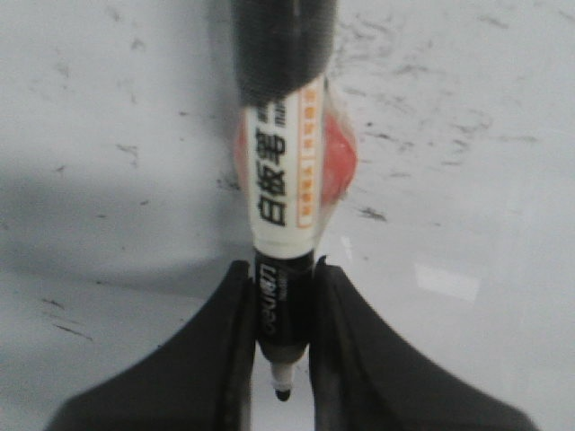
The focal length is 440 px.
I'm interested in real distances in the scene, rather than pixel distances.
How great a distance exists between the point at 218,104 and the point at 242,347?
57 mm

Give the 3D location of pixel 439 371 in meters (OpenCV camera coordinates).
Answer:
(0.025, 0.029, 0.073)

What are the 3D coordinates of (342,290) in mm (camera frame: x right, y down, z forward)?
(13, 22, 102)

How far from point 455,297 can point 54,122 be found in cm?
12.2

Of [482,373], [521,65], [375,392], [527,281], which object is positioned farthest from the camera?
[482,373]

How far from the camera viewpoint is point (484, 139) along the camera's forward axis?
0.108 metres

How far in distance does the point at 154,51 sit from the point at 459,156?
0.256 ft

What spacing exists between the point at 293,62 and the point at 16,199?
9.6cm

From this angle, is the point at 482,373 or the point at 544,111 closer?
the point at 544,111

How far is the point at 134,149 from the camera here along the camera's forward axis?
0.117 metres

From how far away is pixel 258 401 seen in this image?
170 mm

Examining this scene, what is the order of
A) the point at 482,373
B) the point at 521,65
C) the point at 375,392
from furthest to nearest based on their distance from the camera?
the point at 482,373 → the point at 521,65 → the point at 375,392

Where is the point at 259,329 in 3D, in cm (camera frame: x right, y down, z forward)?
(-0.7, 3.4, 11.2)

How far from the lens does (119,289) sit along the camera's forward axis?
0.468 ft

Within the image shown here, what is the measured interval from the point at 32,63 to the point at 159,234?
5.5 cm

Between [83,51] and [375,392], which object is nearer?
[375,392]

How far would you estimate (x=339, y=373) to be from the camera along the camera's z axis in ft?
0.268

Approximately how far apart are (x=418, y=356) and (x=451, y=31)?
67mm

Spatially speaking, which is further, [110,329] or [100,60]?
[110,329]

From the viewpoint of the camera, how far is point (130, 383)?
2.49 inches

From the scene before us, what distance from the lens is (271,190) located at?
9.2 centimetres

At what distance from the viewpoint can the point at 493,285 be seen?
129mm

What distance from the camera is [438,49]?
0.098 metres
